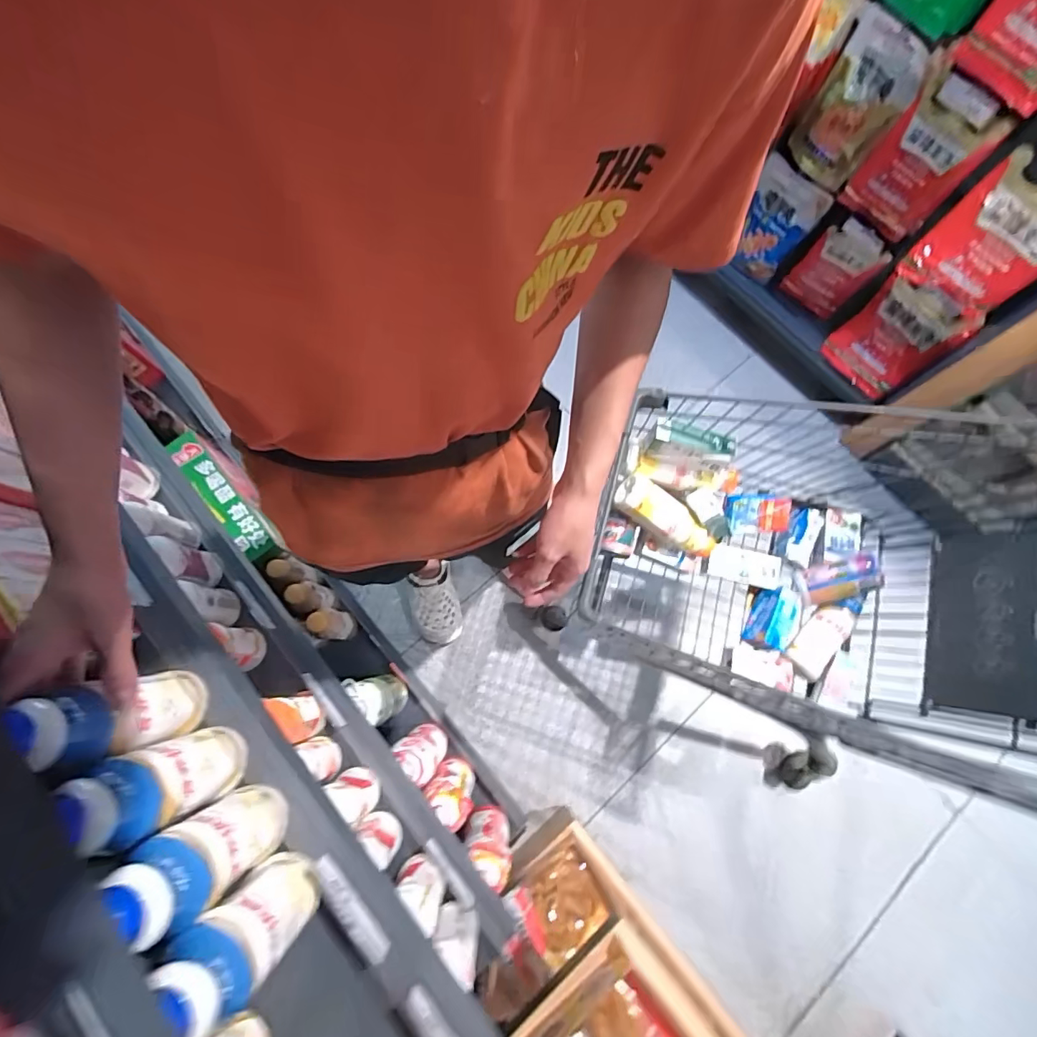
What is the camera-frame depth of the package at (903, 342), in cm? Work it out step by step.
Edges: (851, 384), (945, 291)
Actual span across the view ≈ 34.7 cm
Span in pixels = √((945 - 851)² + (384 - 291)²) = 132 px
Focal length ≈ 500 px
Depth = focal length × actual span / span in pixels = 500 × 34.7 / 132 = 131.4 cm
